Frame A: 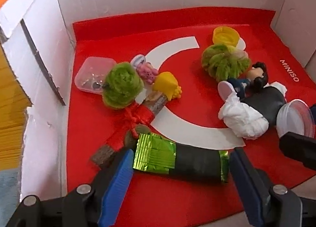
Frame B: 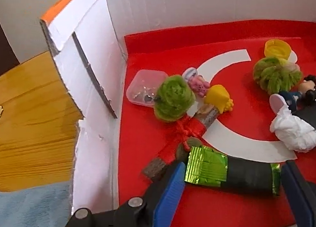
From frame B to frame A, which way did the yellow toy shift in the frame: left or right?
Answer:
Left.
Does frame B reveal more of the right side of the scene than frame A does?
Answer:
No.
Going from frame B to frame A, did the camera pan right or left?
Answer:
Right.
